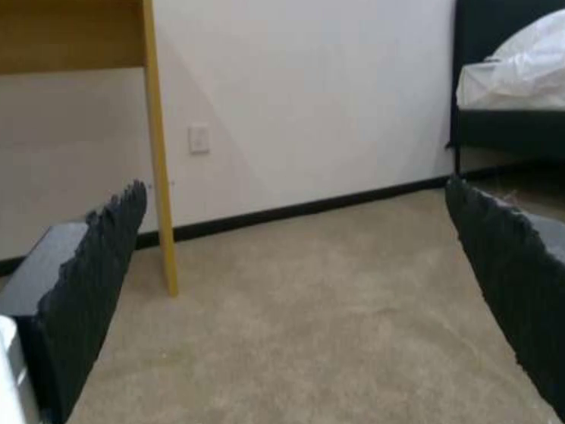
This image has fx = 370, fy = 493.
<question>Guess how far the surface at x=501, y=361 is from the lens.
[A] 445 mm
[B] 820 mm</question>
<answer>[B]</answer>
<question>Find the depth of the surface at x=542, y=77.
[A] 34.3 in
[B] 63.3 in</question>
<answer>[B]</answer>
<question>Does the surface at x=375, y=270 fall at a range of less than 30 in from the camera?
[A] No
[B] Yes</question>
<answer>[A]</answer>
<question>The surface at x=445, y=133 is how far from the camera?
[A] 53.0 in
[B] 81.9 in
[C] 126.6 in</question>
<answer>[B]</answer>
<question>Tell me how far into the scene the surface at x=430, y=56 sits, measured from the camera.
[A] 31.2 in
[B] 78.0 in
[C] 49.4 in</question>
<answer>[B]</answer>
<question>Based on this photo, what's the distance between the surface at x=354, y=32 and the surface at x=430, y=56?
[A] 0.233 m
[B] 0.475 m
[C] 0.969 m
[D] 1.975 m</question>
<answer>[B]</answer>
